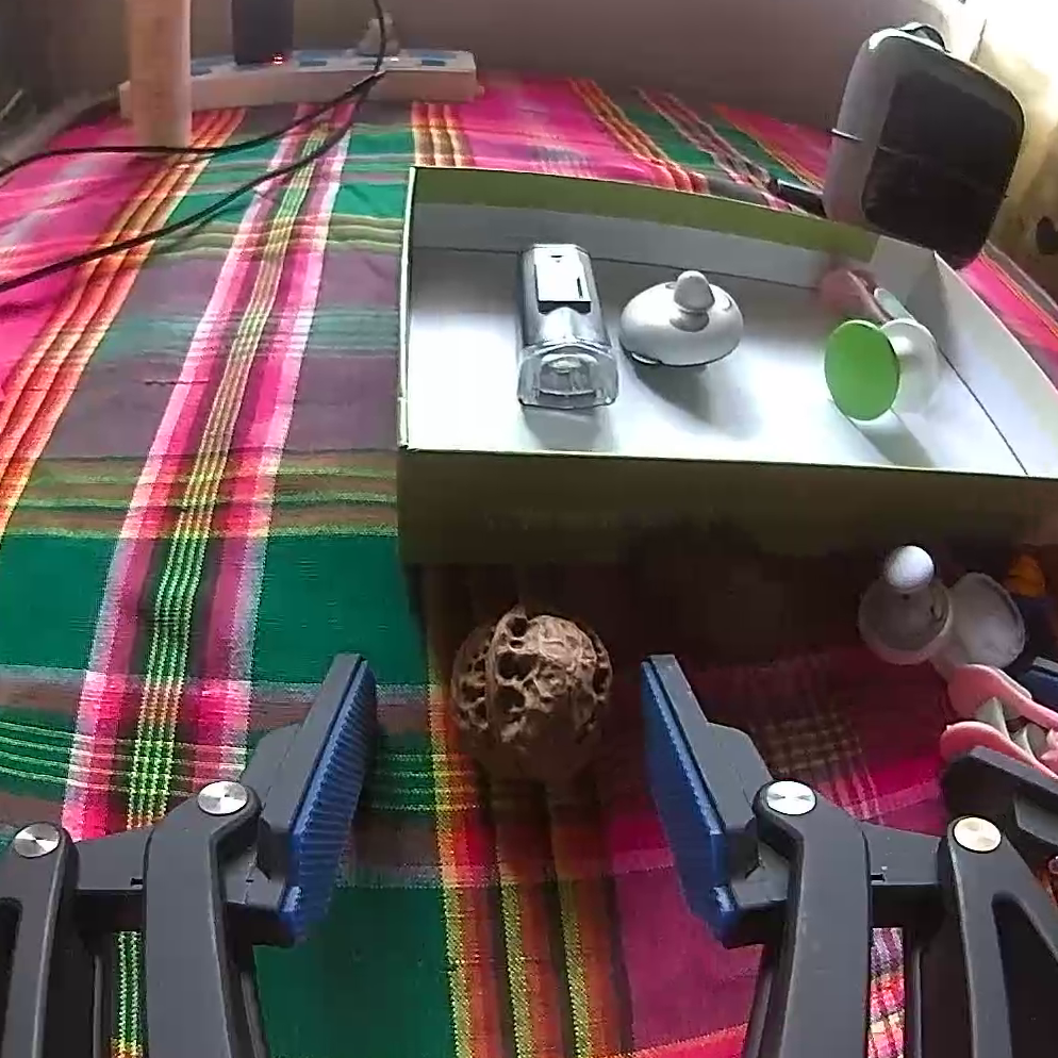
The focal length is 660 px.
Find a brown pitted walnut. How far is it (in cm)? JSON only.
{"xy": [530, 710], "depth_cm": 10.2}
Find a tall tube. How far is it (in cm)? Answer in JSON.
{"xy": [159, 27], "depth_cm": 24.2}
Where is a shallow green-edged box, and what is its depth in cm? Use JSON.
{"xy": [717, 506], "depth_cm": 13.5}
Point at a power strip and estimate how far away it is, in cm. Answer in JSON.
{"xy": [334, 79], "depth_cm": 35.7}
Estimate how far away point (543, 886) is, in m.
0.10
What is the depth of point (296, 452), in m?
0.16
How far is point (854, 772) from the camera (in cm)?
12.3
